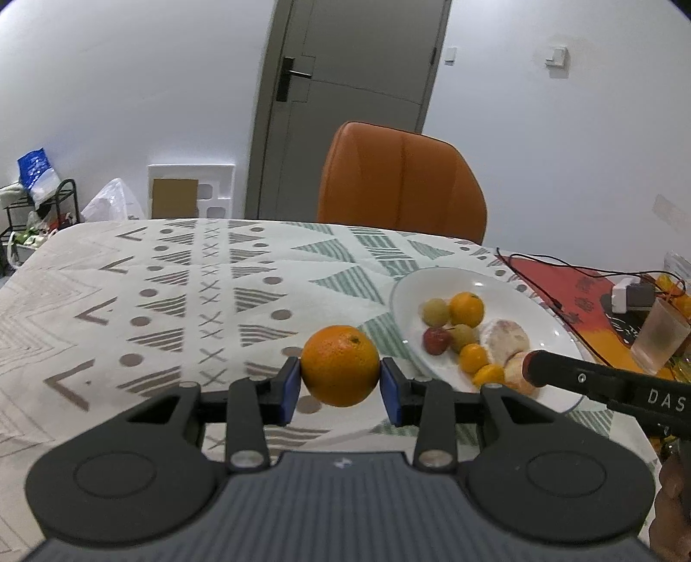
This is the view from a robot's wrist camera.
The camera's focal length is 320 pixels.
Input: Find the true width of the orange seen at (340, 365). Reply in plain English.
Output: The real-world width of the orange seen at (340, 365) is close to 3.3 centimeters.
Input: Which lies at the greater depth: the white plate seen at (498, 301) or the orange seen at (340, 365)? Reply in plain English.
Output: Checking the white plate seen at (498, 301) against the orange seen at (340, 365), the farther from the camera turns out to be the white plate.
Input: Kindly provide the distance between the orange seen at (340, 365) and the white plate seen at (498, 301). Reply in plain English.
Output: Measured point to point, the orange seen at (340, 365) and the white plate seen at (498, 301) are 27.3 centimeters apart.
